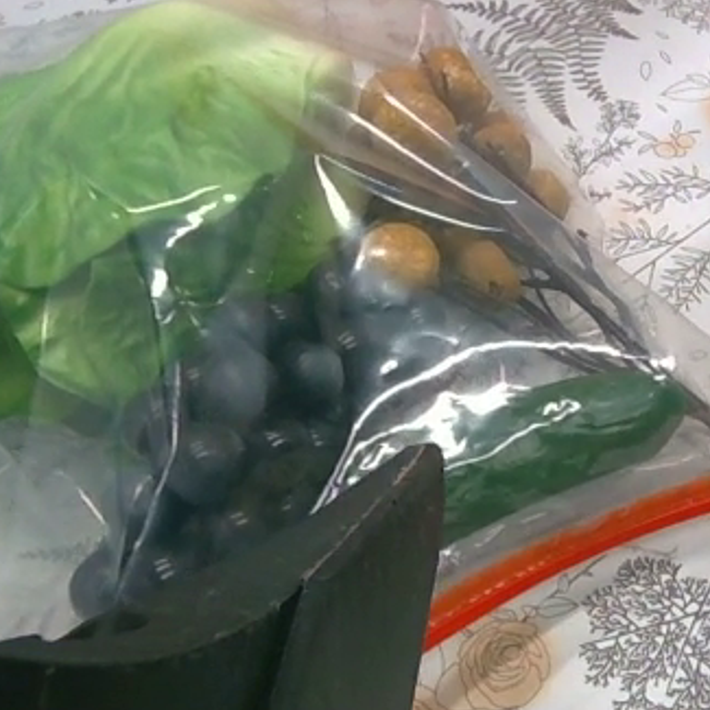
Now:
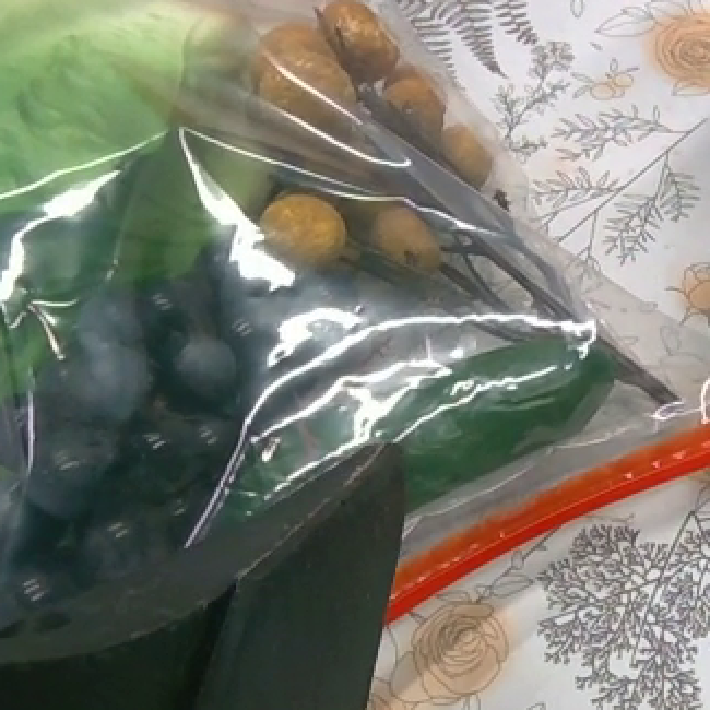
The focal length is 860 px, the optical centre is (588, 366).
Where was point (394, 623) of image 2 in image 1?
[447, 638]
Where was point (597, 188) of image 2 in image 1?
[656, 240]
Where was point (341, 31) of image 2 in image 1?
[445, 76]
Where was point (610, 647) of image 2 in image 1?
[648, 674]
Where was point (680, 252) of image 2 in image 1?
out of view
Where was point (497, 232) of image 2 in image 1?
[576, 269]
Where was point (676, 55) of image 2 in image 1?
out of view
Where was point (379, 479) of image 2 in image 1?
on the gripper
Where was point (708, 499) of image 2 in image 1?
out of view
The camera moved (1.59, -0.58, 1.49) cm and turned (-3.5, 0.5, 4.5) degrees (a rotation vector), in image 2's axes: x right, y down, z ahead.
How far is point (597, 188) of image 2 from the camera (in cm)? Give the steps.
Same point in image 1: (656, 240)
Lens distortion: small
With the camera's turn undone = (656, 240) rotated by (3.5, -0.5, -4.5) degrees = (637, 181)
Disparity in x = 637 - 597 = 40 px
Pixels from centre = 637 - 588 = 49 px
Depth = (focal length × move right - pixels from centre × move ahead) / disparity = (860 × 1.59 - 49 × 1.49) / 40 = (1367.4 - 73.01) / 40 = 1294.39 / 40 = 32.4 cm
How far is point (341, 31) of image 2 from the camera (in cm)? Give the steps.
Same point in image 1: (445, 76)
Lens distortion: small
With the camera's turn undone = (445, 76) rotated by (3.5, -0.5, -4.5) degrees = (409, 29)
Disparity in x = 409 - 341 = 68 px
Pixels from centre = 409 - 588 = -179 px
Depth = (focal length × move right - pixels from centre × move ahead) / disparity = (860 × 1.59 - (-179) × 1.49) / 68 = (1367.4 - (-266.71)) / 68 = 1634.11 / 68 = 24.0 cm
